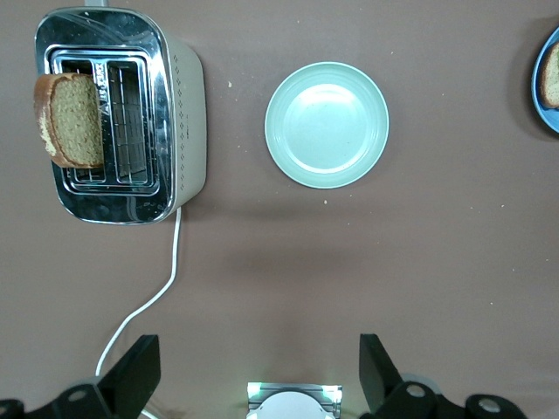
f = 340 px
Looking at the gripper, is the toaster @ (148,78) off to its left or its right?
left
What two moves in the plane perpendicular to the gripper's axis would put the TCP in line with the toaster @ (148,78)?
left: 14.1 cm, then up: 19.4 cm
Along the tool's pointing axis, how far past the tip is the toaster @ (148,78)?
23.4 cm
